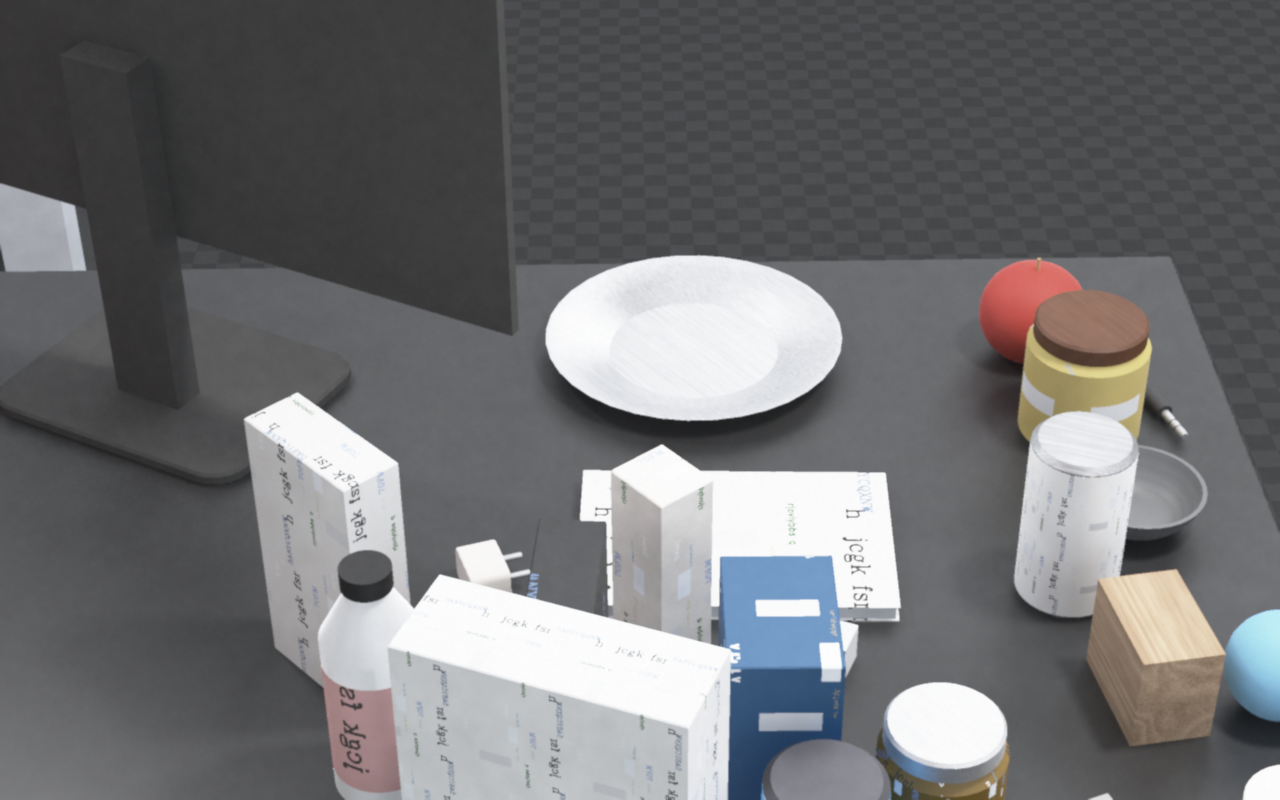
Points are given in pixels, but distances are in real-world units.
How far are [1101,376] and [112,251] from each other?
27.05 inches

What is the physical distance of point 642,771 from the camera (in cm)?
107.3

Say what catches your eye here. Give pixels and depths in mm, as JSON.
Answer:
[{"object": "monitor", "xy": [256, 171], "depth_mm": 1470}, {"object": "block", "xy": [1155, 657], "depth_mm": 1294}]

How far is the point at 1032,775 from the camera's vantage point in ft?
4.291

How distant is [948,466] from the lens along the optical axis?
1554 millimetres

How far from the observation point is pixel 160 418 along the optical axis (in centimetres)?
159.0

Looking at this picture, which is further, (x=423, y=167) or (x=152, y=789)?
(x=423, y=167)

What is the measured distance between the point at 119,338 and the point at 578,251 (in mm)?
1974

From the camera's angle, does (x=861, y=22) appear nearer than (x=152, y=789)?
No

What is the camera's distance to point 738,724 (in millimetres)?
1179

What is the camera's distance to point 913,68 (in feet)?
13.267

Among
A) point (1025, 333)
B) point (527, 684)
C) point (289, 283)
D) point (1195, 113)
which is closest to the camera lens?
point (527, 684)

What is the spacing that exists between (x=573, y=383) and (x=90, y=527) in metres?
0.355

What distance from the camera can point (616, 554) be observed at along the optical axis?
128.4cm

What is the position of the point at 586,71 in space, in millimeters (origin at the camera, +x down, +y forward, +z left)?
(-599, 4043, 98)

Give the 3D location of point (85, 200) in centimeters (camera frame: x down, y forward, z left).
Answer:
(-13.7, 152.6, 38.2)

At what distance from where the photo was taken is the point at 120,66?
1449 millimetres

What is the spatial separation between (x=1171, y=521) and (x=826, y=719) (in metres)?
0.418
